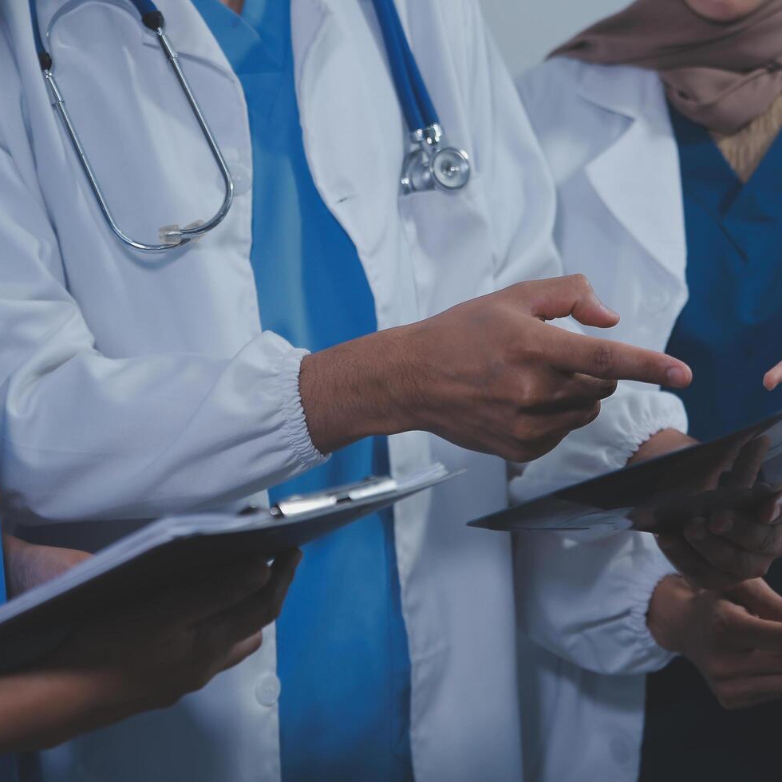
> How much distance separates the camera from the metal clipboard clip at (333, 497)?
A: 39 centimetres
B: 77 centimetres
B
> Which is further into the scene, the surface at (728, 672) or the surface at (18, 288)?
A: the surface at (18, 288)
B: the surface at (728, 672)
B
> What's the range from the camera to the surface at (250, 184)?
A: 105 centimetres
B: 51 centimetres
A
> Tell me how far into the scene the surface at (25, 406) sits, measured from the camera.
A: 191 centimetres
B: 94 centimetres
B
